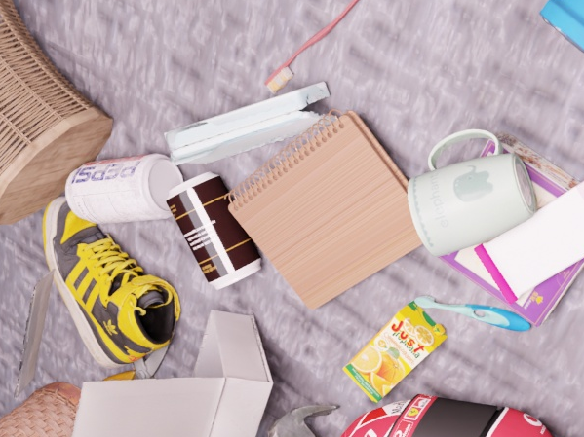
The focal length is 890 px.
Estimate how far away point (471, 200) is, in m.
0.82
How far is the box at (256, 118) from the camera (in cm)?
99.4
